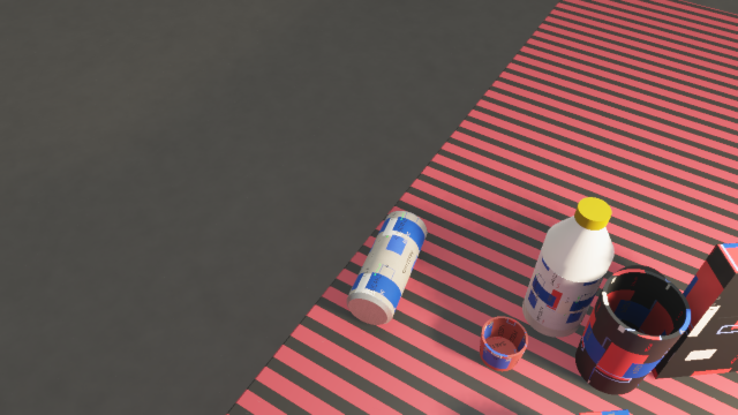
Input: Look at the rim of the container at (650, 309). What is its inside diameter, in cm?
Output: 6.9 centimetres
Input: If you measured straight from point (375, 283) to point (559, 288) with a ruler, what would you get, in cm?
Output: 18.7 centimetres
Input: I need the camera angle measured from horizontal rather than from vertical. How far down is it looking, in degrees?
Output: 47°
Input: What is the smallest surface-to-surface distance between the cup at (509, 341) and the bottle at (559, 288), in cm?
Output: 2.9 centimetres
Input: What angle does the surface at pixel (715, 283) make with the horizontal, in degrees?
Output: 90°
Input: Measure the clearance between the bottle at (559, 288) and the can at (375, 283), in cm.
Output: 12.8 centimetres
